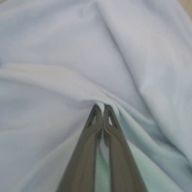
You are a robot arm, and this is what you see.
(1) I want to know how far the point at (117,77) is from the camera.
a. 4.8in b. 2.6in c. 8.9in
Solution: a.
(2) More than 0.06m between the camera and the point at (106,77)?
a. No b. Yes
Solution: b.
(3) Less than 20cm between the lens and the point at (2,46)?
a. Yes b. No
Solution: a.
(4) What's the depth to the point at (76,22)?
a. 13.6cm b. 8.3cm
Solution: a.
